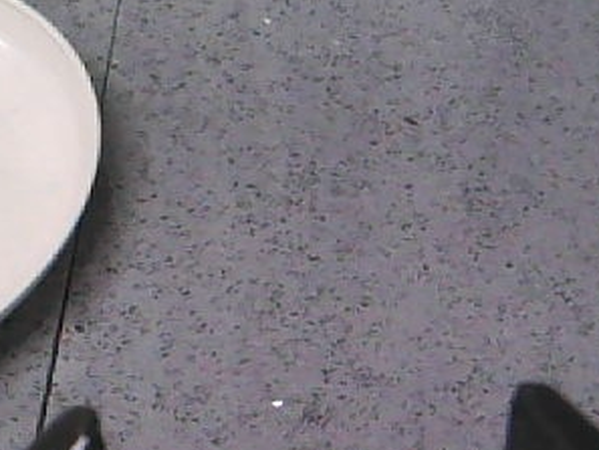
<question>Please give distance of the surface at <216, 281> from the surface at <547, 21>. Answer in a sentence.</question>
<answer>They're about 0.196 m apart.</answer>
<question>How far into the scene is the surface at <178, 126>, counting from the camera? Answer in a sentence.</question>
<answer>The camera is 0.387 m from the surface at <178, 126>.</answer>
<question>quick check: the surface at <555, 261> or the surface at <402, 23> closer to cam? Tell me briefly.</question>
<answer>Closer: the surface at <555, 261></answer>
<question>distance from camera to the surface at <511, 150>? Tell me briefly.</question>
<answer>About 0.388 m from the camera.</answer>
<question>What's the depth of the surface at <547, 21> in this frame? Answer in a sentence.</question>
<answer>I'd estimate 0.433 m.</answer>
